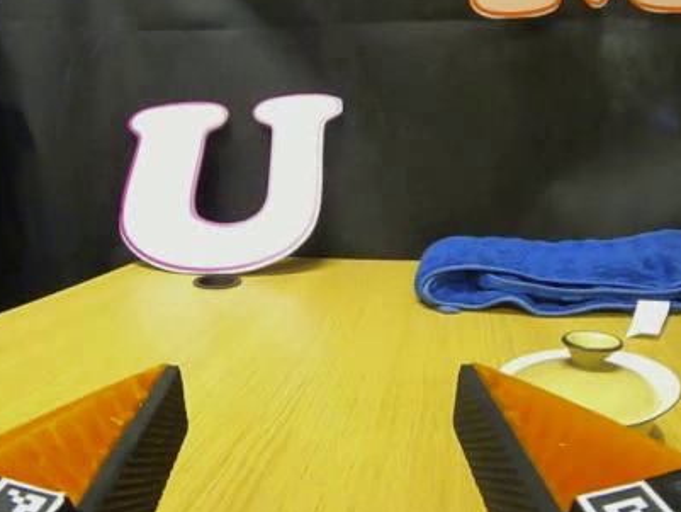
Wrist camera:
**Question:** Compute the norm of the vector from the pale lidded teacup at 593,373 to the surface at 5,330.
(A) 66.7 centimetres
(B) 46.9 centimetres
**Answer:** B

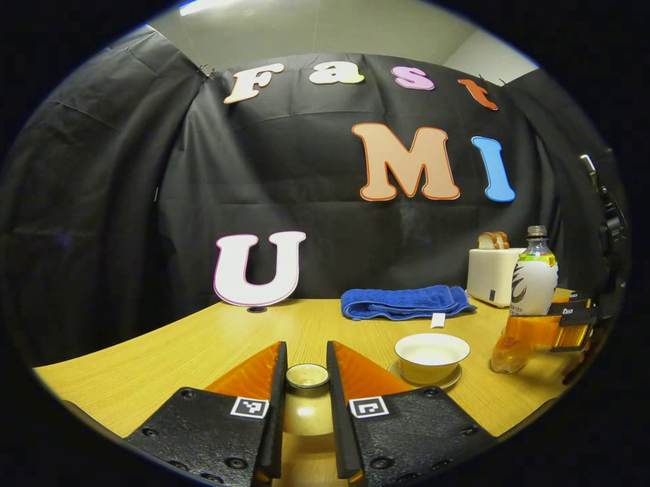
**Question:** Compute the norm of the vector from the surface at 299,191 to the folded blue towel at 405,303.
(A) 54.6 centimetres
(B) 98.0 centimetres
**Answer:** A

